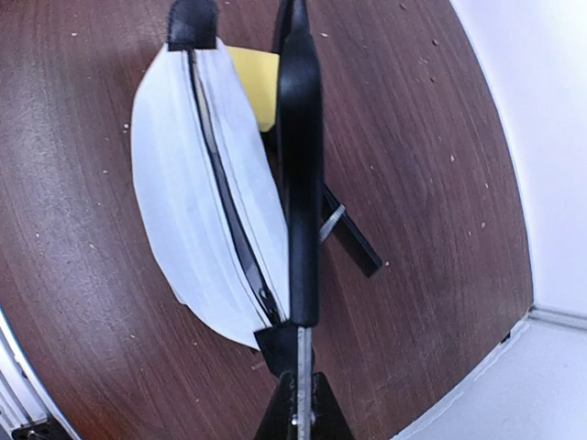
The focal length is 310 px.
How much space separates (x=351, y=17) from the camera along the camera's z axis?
323 millimetres

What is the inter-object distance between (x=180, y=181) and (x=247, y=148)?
47 millimetres

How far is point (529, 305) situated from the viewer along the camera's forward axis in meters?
0.460

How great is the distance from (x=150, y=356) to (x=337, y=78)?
0.337 m

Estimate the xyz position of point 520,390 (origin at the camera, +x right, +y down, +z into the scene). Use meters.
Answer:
(0.366, 0.285, 0.366)

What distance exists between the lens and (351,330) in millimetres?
316

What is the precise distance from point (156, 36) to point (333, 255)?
0.923ft

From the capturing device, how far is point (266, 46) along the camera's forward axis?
28.5 centimetres

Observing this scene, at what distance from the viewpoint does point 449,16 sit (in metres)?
0.395

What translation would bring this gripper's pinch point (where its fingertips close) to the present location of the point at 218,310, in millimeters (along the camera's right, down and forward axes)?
(-48, 0, 82)

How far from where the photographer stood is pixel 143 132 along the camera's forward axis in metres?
0.163

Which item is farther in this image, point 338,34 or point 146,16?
point 338,34

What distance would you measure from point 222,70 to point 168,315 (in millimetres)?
206

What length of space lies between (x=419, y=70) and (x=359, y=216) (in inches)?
8.70

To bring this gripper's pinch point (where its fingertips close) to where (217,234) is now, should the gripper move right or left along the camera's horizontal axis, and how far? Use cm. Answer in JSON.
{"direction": "left", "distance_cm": 4.8}

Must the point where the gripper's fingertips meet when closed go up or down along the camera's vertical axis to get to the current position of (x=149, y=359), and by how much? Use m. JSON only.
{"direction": "down", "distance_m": 0.075}

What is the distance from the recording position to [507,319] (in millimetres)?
430

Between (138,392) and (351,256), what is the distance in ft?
0.834

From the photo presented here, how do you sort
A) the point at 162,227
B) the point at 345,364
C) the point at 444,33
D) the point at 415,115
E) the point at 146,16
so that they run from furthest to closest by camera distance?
the point at 444,33
the point at 415,115
the point at 345,364
the point at 146,16
the point at 162,227

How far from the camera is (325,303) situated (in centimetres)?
30.5

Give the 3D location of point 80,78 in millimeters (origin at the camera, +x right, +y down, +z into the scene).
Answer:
(-202, -129, 220)

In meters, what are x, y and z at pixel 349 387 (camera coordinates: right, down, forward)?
(0.059, 0.193, 0.316)

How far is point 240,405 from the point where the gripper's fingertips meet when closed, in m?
0.233

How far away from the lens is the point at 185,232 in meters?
0.170

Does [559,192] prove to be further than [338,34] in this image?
Yes

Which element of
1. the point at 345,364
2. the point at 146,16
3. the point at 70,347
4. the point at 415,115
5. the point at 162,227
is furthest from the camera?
the point at 415,115

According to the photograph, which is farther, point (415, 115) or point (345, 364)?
point (415, 115)
